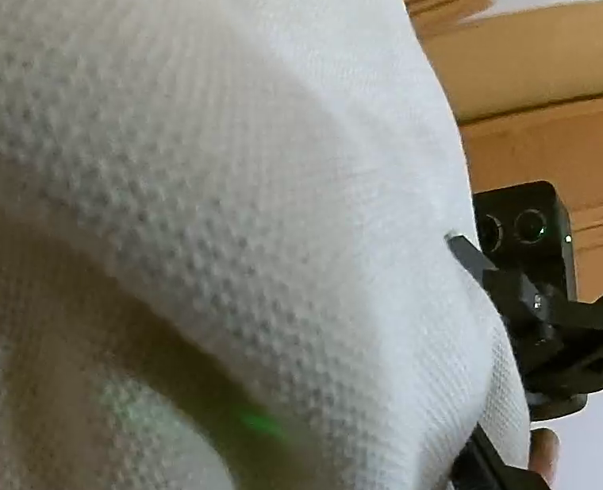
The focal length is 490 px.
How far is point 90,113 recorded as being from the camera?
0.197 ft

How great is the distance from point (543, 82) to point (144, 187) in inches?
73.17

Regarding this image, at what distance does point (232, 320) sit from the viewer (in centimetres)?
6.7

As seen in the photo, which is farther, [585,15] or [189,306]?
[585,15]

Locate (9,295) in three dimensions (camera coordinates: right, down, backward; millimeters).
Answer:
(-46, 7, -66)

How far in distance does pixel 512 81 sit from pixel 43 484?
5.994 ft

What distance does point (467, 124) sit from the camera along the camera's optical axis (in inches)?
69.31

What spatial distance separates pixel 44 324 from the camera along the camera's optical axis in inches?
2.65

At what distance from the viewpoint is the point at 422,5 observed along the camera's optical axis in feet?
3.945

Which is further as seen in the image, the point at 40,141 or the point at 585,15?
the point at 585,15

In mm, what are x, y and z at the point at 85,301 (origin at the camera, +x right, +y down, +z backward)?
(-33, 8, -67)

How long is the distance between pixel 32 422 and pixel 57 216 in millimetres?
33

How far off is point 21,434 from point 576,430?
205.7 centimetres

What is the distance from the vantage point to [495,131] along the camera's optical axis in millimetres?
1704

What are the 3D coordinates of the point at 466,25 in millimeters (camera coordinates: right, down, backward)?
(504, -693, -1324)

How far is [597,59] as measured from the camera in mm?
1413

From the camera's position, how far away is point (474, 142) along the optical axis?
5.672ft

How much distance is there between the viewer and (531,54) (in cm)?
143.3

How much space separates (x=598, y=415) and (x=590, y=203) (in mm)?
859

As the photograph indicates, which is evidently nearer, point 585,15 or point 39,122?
point 39,122

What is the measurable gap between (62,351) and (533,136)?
186.6cm
